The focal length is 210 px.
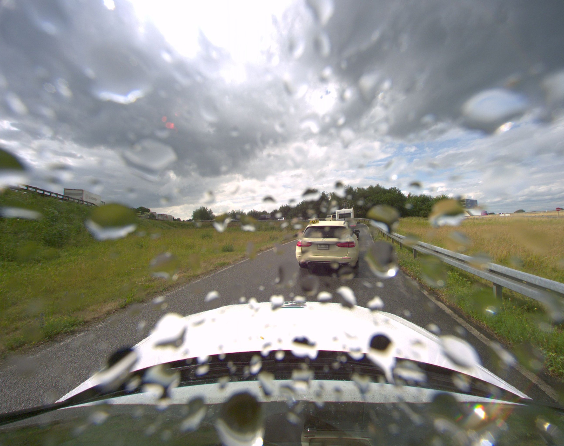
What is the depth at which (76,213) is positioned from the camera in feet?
77.1

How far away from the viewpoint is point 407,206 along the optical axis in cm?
6215

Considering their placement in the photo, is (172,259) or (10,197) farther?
(10,197)

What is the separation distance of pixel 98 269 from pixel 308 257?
700 centimetres

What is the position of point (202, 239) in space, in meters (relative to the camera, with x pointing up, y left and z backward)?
(-1.41, 6.62, -16.66)

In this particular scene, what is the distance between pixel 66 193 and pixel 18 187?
55.7 ft

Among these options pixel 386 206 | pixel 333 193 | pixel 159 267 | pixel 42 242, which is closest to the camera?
pixel 159 267

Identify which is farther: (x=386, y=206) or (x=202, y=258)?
(x=386, y=206)

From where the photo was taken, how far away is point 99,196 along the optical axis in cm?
4285

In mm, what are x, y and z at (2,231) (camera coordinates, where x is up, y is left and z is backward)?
(-405, 12336, -9197)

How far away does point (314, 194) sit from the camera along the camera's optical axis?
7782 cm

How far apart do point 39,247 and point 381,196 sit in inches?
2690

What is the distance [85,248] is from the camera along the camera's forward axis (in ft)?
36.4

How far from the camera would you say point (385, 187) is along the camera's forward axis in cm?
6783

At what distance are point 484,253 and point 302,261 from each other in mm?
7326

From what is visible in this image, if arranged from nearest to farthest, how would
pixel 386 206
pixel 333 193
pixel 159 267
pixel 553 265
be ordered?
pixel 553 265 → pixel 159 267 → pixel 386 206 → pixel 333 193

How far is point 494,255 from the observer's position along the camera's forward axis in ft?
24.1

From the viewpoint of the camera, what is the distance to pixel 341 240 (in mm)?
5611

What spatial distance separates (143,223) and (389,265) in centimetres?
5147

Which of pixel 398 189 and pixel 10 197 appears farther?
pixel 398 189

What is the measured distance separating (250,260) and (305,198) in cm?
7035

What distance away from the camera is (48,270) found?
721 centimetres

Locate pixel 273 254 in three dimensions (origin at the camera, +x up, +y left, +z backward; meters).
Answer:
(-1.45, 0.56, -9.33)
